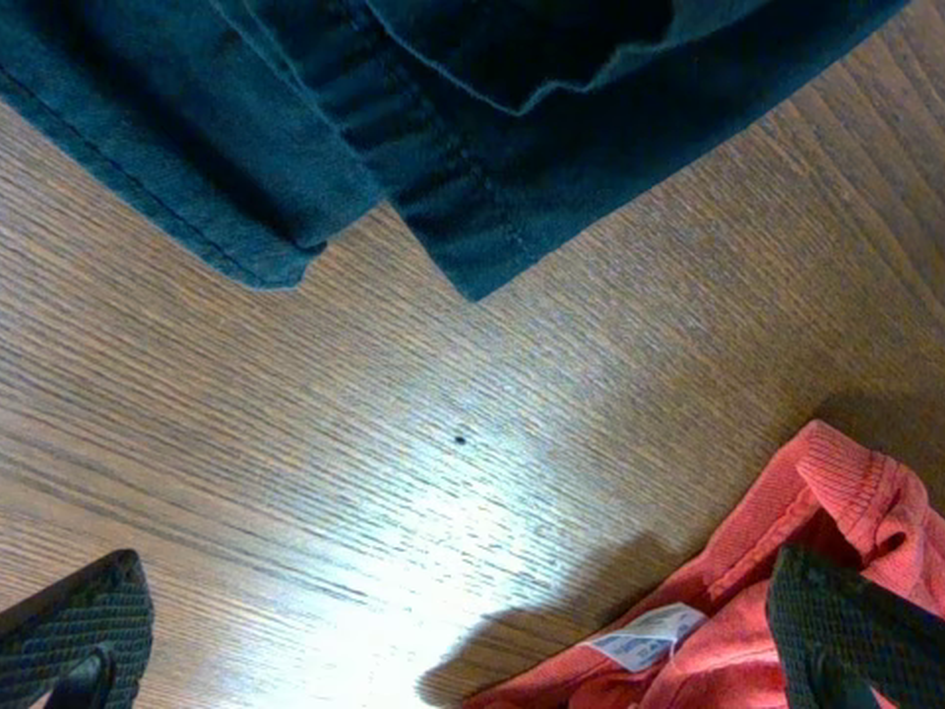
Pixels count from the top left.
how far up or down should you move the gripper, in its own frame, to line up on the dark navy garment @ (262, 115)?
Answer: 6.3 cm up.
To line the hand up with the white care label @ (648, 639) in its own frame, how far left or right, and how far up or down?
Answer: 5.8 cm to the right, 9.3 cm down.
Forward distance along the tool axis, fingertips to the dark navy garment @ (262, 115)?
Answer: 2.4 cm.
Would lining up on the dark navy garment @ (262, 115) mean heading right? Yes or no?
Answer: No.
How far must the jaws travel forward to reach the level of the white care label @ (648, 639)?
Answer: 6.7 cm.
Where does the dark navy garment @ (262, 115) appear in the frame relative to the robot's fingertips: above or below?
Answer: Above.
